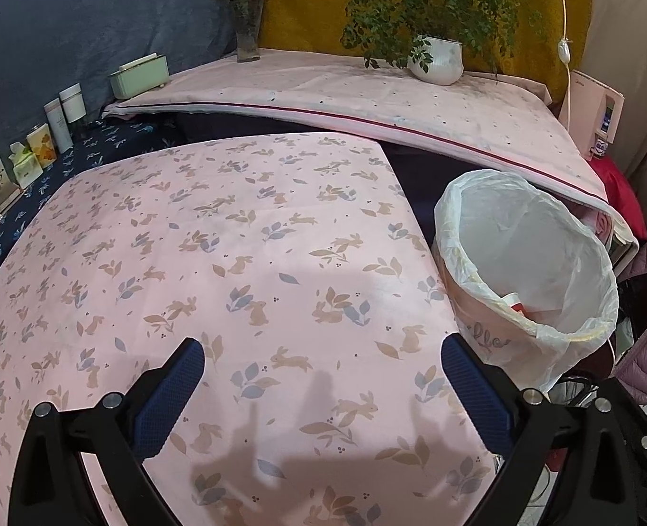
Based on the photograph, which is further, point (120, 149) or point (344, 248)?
point (120, 149)

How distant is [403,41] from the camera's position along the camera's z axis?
23.25 inches

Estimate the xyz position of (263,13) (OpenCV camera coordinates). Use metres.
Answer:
(-0.256, -1.056, 0.884)

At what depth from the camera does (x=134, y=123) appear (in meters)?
0.684

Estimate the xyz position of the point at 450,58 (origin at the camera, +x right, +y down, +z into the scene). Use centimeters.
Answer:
(33.9, -53.5, 57.9)

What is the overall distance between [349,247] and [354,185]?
105 millimetres

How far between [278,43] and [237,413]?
135.3 cm

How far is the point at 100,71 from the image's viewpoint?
24.12 inches

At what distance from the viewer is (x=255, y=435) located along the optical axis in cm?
16.2

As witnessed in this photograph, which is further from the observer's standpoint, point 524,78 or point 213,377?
point 524,78

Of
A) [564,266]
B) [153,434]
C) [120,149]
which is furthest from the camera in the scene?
[120,149]

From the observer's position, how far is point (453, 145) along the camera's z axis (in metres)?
0.393

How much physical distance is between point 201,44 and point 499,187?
1.250 metres

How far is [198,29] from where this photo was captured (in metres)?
0.830

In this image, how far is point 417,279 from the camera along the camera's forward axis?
0.243 metres

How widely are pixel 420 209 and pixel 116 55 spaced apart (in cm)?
111.7

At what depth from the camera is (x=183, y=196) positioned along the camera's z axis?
0.344 metres

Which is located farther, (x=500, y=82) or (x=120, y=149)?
(x=500, y=82)

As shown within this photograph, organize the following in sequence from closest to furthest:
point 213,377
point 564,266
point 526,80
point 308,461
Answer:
1. point 308,461
2. point 213,377
3. point 564,266
4. point 526,80

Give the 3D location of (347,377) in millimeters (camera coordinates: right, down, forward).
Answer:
(17, 79, 191)

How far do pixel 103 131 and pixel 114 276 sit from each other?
0.813 m

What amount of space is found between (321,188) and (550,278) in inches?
14.29

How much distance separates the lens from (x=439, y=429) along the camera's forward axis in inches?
6.29
